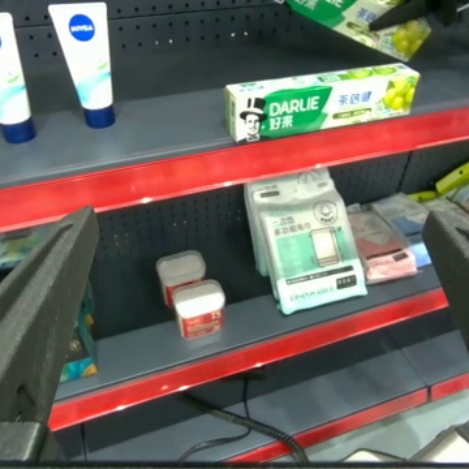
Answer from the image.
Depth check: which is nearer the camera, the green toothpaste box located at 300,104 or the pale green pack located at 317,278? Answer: green toothpaste box
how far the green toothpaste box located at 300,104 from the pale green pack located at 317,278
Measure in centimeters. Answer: 42.9
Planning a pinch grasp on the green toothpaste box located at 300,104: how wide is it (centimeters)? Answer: 5.7
